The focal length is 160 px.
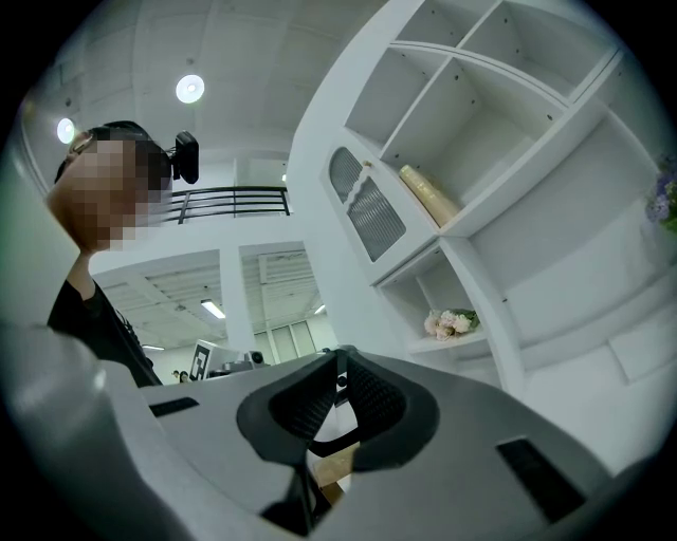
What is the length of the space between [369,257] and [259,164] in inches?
161.26

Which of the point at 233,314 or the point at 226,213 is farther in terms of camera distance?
the point at 226,213

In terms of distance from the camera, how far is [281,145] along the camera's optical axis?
305.4 centimetres

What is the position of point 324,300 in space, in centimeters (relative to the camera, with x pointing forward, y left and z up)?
(178.2, 18.4, -33.6)

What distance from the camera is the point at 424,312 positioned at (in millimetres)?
592

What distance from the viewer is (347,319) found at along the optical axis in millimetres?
1371

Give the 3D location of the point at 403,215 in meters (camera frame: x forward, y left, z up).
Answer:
(0.403, -0.171, 0.152)

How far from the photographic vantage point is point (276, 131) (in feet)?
9.546

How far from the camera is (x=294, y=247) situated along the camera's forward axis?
2.096m

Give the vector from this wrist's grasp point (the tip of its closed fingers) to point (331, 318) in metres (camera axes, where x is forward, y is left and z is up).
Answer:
(1.566, 0.088, -0.459)

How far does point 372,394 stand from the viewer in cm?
7.5

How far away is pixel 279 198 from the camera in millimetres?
2592

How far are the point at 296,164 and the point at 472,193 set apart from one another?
7.468 feet

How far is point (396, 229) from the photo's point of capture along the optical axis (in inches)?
17.31

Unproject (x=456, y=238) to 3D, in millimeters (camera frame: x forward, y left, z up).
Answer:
(390, -328, 93)

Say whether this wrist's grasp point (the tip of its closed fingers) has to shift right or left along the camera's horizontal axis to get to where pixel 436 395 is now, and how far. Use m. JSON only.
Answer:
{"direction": "right", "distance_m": 0.047}

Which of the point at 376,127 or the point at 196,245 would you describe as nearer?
the point at 376,127

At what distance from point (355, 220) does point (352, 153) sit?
26.4 centimetres

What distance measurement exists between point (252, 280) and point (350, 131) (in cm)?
290.6

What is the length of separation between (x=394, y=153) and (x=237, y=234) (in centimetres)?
189.9

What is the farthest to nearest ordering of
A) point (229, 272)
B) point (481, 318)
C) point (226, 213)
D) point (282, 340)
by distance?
point (282, 340) → point (226, 213) → point (229, 272) → point (481, 318)

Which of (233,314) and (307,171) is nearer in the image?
(233,314)

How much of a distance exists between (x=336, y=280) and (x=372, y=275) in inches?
35.42

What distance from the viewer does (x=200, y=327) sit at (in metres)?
3.608

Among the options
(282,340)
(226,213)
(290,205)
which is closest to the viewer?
(226,213)

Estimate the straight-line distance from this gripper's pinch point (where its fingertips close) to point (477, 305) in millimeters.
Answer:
360

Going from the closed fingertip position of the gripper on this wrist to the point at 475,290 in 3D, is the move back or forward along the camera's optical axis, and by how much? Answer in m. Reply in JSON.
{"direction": "forward", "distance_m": 0.196}
